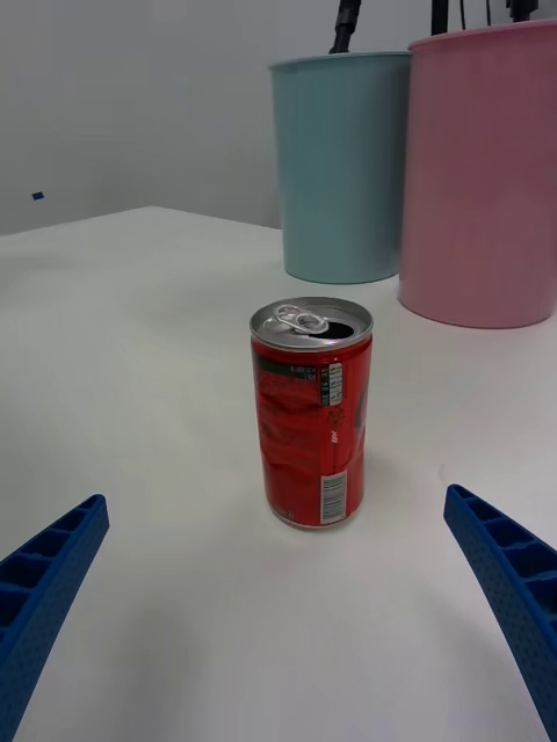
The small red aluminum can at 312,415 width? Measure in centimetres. I'd say 5 cm.
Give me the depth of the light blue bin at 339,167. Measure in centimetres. 46 cm.
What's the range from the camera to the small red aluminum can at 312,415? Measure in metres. 0.19 m from the camera.
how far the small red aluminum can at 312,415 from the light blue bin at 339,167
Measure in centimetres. Somewhere around 36 cm.
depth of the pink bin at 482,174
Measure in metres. About 0.35 m from the camera.
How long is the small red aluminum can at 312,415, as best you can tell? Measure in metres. 0.11 m end to end.
